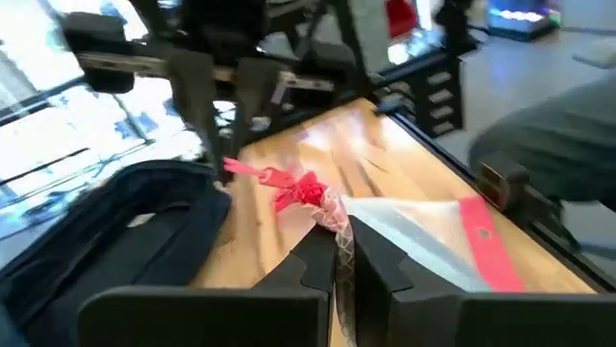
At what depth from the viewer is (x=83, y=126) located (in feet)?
8.947

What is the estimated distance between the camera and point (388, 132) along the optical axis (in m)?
0.558

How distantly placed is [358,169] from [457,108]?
1.362 ft

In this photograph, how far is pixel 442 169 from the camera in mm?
426

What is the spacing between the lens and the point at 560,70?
1.743 m

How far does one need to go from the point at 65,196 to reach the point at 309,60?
11.112 ft

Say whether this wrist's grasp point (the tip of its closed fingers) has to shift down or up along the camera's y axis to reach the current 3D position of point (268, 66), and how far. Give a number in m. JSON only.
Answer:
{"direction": "up", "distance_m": 0.094}

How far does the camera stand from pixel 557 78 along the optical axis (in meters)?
1.689

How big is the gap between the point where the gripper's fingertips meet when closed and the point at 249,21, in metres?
0.171

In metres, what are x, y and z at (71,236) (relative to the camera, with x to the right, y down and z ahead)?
(-0.421, 0.106, 0.542)

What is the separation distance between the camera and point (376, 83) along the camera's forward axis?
70.5 centimetres

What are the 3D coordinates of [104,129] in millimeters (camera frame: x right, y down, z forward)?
(-1868, -422, 2795)

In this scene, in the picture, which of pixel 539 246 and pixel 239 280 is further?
pixel 239 280

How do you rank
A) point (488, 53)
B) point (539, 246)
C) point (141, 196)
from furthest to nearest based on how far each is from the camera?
point (488, 53) → point (141, 196) → point (539, 246)

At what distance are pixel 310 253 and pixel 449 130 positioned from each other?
2.658 ft

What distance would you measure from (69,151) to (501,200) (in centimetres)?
343.7

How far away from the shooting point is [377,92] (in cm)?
71.2

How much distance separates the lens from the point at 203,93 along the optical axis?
200mm

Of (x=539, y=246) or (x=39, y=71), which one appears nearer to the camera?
(x=539, y=246)

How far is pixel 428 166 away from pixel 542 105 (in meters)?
0.308

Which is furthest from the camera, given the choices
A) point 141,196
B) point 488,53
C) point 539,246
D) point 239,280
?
point 488,53

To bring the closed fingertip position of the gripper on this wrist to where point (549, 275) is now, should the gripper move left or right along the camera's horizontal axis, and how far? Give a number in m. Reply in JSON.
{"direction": "right", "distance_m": 0.201}

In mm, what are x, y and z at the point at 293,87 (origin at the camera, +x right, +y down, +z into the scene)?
(-14, -72, 251)

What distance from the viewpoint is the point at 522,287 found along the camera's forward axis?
0.878 ft

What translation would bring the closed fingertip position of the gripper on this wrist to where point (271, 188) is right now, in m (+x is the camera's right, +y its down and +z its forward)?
(-0.078, 0.002, 0.435)

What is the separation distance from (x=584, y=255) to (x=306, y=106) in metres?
0.276
